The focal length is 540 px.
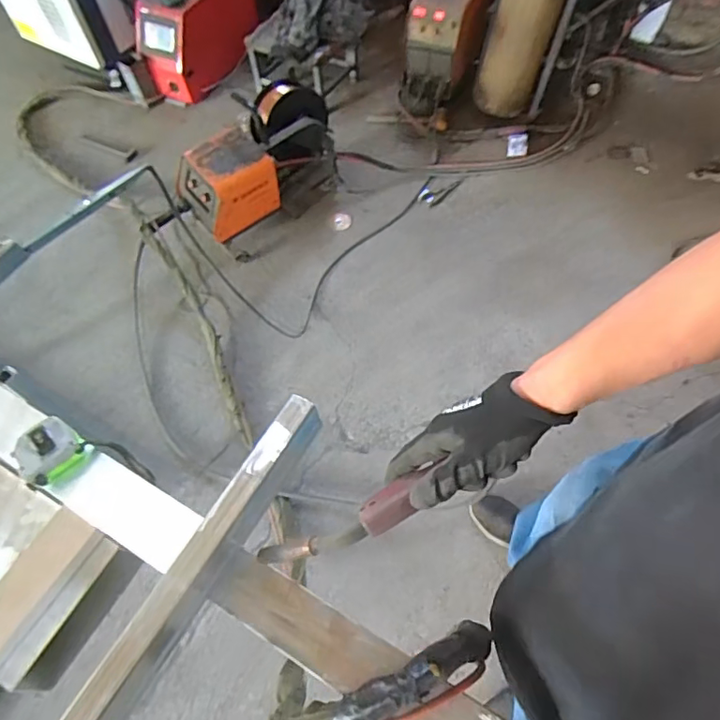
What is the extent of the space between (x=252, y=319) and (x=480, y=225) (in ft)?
2.608

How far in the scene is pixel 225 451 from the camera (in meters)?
1.440

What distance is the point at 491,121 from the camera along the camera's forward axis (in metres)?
1.984

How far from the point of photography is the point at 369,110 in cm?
202.8

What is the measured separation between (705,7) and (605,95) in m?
0.448

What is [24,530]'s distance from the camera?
0.559 meters

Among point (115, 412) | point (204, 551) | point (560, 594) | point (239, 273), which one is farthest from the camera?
point (239, 273)

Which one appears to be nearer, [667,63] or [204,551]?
[204,551]

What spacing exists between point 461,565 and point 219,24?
1.944 meters

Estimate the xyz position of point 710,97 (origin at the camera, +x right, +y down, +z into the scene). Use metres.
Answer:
(1.263, -0.945, 1.964)

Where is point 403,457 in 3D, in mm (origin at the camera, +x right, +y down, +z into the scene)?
(41, 92, 510)

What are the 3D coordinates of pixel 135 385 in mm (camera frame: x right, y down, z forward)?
(-632, 73, 1533)

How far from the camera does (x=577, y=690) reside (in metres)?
0.434

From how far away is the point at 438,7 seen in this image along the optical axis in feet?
5.878

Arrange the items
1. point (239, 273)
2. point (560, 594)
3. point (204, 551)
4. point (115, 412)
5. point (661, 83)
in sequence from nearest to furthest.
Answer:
point (560, 594)
point (204, 551)
point (115, 412)
point (239, 273)
point (661, 83)

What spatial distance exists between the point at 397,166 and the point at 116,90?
1.167m

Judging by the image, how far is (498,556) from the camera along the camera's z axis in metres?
1.281

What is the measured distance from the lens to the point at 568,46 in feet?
6.712

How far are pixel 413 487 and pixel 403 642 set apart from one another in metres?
0.899

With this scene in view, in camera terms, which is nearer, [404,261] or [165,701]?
[165,701]

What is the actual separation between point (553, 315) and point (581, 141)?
75.4 cm

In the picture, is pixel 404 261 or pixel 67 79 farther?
pixel 67 79

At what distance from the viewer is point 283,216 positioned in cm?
176.3
